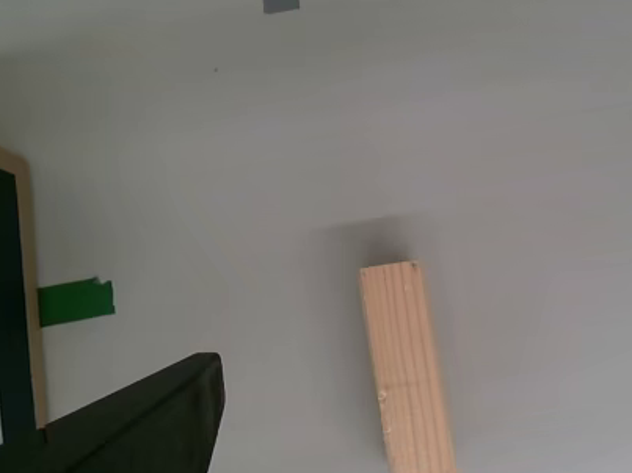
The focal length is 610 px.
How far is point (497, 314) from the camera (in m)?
0.393
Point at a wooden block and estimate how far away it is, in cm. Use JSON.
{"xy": [392, 290], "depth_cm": 33.2}
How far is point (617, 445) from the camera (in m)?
0.386
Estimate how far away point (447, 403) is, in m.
0.388
